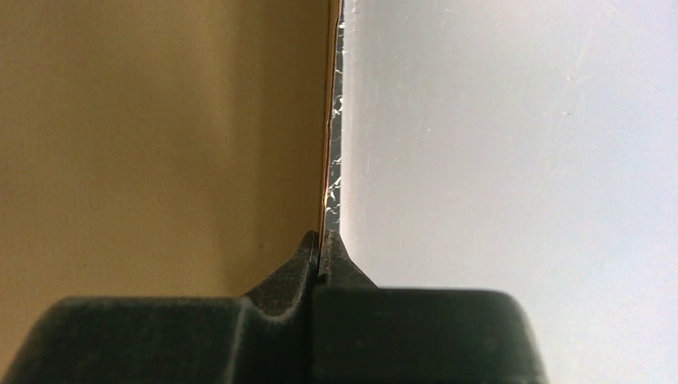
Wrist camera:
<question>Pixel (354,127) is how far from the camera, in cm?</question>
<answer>54.9 cm.</answer>
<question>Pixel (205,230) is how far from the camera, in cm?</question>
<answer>18.4 cm.</answer>
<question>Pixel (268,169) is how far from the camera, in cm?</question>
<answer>17.6 cm.</answer>
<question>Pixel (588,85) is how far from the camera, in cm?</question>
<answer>39.1 cm.</answer>
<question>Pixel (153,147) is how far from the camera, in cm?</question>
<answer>17.5 cm.</answer>
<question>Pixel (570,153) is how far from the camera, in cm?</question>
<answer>42.4 cm.</answer>
